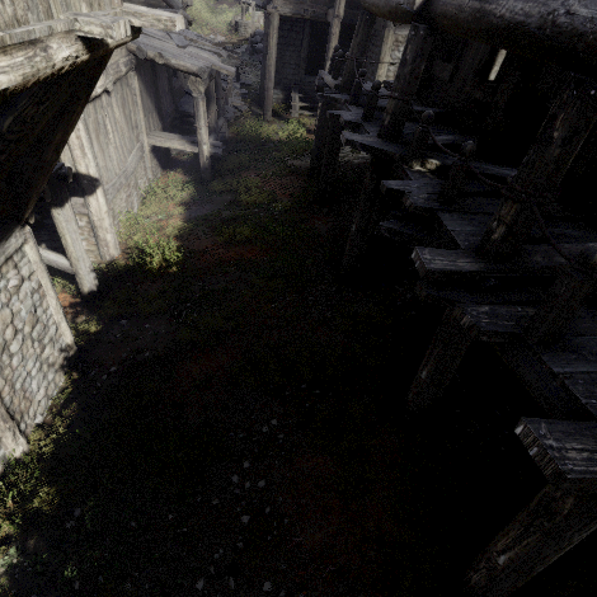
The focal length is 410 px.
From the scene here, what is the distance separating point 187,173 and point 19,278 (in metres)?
11.5

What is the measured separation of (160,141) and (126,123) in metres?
1.95

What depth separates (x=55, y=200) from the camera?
344 inches

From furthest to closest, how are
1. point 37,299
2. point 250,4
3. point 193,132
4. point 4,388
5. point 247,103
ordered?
point 250,4 > point 247,103 > point 193,132 > point 37,299 > point 4,388

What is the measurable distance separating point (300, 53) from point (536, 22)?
21141mm

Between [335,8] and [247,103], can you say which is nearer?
[335,8]

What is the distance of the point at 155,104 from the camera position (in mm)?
16613

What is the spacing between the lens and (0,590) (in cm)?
485

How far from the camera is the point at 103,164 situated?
1202cm

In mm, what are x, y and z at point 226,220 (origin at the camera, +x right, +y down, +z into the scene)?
(-2276, -2401, 13391)

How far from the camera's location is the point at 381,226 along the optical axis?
19.2 feet

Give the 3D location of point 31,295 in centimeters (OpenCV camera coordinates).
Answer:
(-448, -1, 695)

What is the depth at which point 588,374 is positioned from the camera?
3.27 metres

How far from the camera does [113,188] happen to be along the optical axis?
41.1ft

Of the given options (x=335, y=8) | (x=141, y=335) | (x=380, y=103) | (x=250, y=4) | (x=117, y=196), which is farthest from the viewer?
(x=250, y=4)

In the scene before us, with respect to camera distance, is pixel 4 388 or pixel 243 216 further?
pixel 243 216

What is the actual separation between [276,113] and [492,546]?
22.9 metres

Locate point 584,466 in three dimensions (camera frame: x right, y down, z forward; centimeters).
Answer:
(179, 105, 239)

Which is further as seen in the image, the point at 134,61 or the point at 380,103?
the point at 134,61

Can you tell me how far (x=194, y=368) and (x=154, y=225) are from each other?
7.20 metres

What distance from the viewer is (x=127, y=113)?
13.9 metres

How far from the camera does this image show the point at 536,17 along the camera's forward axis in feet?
14.2

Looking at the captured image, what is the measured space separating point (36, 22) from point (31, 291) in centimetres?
478
